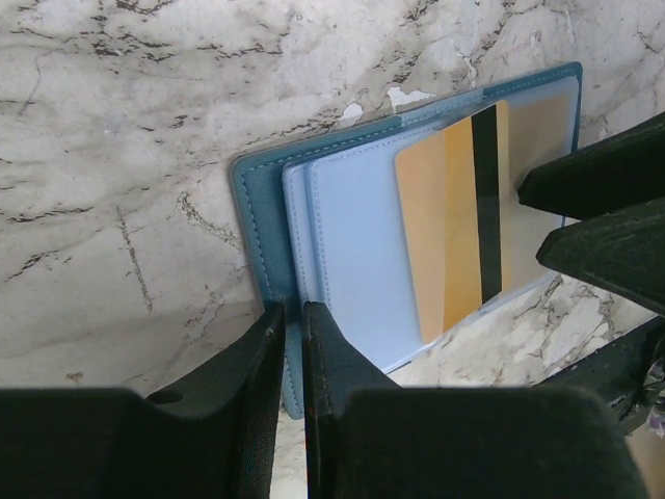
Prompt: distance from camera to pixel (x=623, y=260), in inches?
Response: 5.7

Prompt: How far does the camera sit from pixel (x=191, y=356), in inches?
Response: 5.5

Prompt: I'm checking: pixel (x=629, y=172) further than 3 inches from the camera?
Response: Yep

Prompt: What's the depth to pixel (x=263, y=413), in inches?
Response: 3.4

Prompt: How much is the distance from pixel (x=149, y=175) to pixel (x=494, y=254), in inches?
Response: 5.6

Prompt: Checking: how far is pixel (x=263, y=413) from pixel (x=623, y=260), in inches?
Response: 4.9

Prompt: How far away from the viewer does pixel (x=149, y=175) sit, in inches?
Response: 4.5

